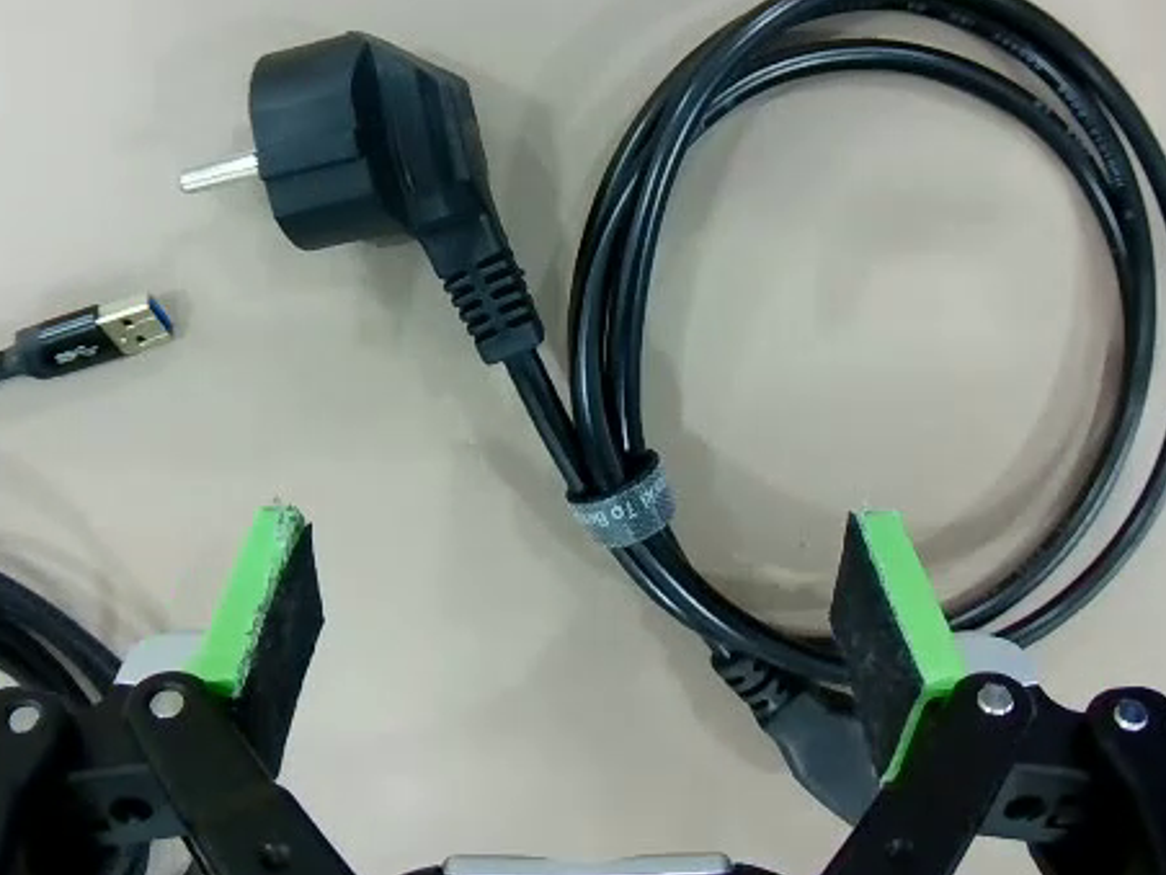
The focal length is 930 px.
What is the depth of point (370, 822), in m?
0.203
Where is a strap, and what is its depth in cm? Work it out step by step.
Pixel: (620, 504)
Opposite edges: (587, 528), (671, 495)
Apparent size = √((671 − 587)² + (528 − 495)²) = 90 px
True size ≈ 1.7 cm
Distance from the camera = focal length × true size ÷ apparent size = 930 × 1.7 ÷ 90 = 17.6 cm
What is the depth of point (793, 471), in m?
0.193
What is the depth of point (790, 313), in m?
0.188
